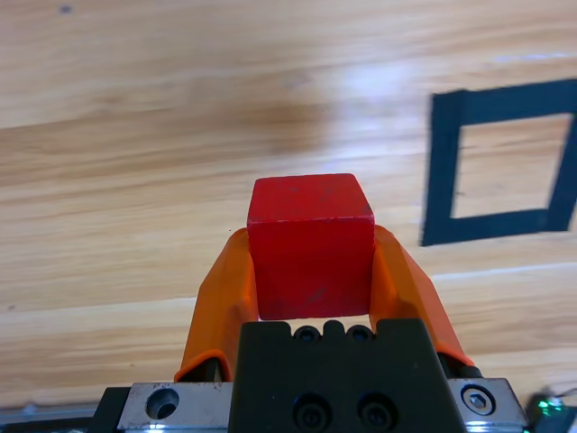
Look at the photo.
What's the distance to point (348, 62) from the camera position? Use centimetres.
about 19.2 centimetres
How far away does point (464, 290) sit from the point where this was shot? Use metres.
about 0.268 metres
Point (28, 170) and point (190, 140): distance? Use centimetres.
about 10.7 centimetres
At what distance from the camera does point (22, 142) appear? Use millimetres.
about 213 millimetres
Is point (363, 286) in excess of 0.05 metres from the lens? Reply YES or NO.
YES
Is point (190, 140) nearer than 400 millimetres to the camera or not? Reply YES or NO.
YES
